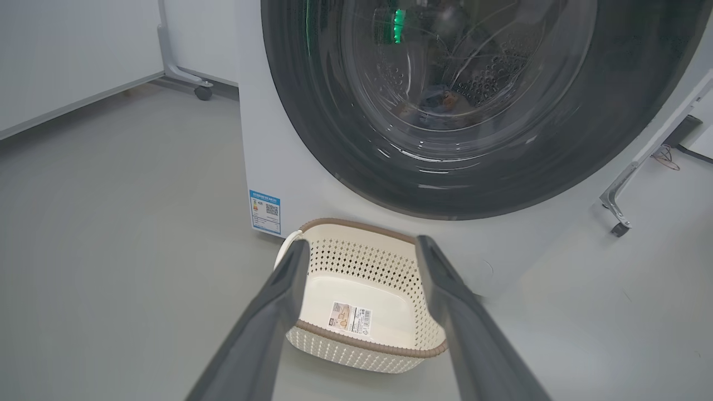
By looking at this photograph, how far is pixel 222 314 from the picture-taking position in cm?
45.3

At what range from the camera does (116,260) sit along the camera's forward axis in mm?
444

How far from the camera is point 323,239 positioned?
20.67 inches

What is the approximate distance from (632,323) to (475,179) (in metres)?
0.645

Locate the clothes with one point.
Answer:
(445, 102)

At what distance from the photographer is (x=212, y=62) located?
889 mm

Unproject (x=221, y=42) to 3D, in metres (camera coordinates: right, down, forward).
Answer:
(-0.435, -0.539, 0.842)

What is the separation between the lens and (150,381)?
0.360m

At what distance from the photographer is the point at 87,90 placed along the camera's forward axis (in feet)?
2.263

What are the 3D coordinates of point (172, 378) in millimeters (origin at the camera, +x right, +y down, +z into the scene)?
(-266, 239, 374)

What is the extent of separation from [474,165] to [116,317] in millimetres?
579

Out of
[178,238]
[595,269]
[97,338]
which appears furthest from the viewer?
[595,269]

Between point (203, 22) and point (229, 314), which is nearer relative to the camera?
point (229, 314)

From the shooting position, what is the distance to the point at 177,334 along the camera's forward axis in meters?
0.412

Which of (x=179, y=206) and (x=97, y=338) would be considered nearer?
(x=97, y=338)

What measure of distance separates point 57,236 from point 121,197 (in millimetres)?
125

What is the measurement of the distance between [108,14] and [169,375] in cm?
92.4

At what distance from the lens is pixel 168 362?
0.384m
